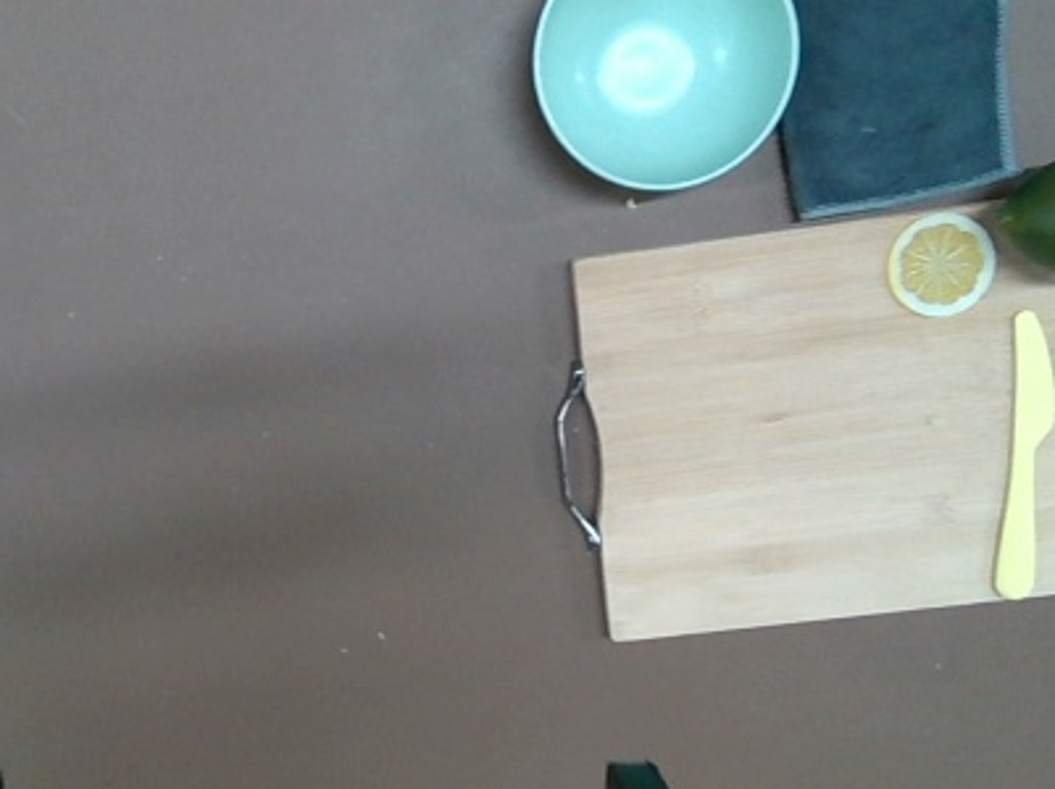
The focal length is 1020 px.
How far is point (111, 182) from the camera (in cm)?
59.3
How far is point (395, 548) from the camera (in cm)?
63.1
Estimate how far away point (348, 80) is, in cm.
57.4
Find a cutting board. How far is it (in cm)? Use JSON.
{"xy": [806, 435], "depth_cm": 59.3}
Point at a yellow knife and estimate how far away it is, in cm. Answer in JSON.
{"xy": [1035, 380], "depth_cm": 57.8}
